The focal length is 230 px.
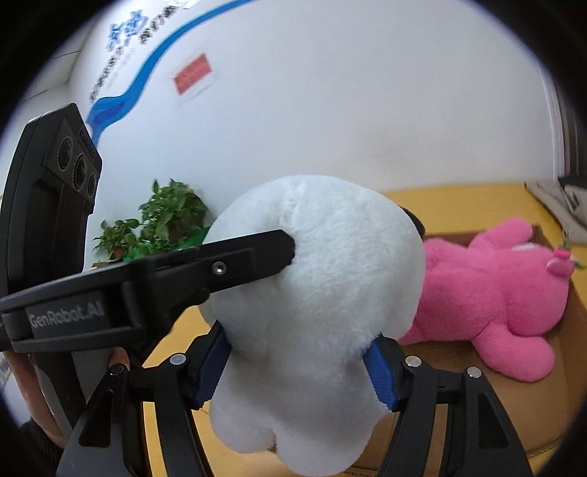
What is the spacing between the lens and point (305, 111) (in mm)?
671

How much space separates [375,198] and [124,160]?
1.72 meters

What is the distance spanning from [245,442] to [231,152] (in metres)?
0.97

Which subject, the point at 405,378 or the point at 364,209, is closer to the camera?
the point at 405,378

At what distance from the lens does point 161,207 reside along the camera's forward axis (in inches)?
38.69

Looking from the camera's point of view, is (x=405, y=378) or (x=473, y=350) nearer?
(x=405, y=378)

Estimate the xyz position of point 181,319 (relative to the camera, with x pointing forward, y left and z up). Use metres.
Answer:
(0.531, 0.300, -0.174)

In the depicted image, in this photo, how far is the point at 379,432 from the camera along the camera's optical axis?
18.9cm

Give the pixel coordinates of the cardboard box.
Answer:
(543,404)

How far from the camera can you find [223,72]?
649 mm

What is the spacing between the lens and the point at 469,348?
0.725 ft

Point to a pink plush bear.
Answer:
[488, 297]

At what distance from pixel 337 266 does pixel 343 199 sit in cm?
3.3

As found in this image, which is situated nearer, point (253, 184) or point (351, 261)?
point (351, 261)

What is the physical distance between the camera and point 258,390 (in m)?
0.10

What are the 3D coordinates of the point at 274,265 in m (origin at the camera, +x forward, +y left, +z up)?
(0.091, 0.008, -0.005)

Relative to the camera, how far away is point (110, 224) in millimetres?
1610

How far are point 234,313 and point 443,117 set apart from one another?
791 mm

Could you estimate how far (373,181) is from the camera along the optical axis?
2.424 feet
